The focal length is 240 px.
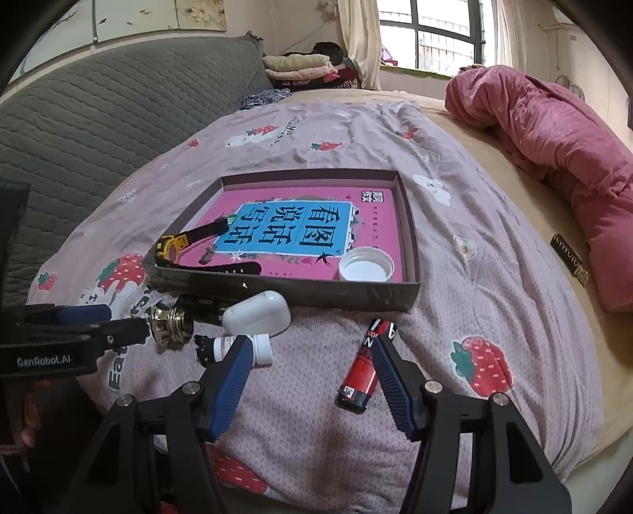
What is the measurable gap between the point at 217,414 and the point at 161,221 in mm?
396

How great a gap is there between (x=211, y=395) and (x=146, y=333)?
0.12m

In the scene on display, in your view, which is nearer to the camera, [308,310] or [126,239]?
[308,310]

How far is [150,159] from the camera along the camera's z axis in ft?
2.16

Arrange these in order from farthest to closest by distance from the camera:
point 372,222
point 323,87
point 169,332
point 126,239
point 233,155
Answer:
point 323,87 → point 233,155 → point 126,239 → point 372,222 → point 169,332

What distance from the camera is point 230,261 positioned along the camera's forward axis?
0.872 ft

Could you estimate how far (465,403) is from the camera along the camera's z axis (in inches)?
2.61

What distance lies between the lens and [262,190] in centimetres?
37.9

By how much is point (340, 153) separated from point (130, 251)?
442mm

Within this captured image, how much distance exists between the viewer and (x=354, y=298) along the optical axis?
20.0cm

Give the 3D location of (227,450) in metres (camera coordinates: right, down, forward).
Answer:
(-0.068, 0.135, 0.145)

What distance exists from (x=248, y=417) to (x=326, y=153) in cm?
48.5

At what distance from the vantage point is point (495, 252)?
239 mm

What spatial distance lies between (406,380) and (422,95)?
303.8cm

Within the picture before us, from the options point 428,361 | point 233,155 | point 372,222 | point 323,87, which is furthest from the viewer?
point 323,87

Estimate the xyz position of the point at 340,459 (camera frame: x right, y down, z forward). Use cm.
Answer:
(1.8, 12.9, 13.5)

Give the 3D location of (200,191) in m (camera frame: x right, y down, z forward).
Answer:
(-0.220, -0.165, 0.412)

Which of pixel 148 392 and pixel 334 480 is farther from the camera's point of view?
pixel 148 392

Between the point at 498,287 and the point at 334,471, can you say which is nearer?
the point at 334,471

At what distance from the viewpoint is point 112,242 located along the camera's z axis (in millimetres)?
333

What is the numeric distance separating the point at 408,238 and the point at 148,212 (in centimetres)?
45.4

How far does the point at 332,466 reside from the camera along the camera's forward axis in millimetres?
134

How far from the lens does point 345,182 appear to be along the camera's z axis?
1.158 feet
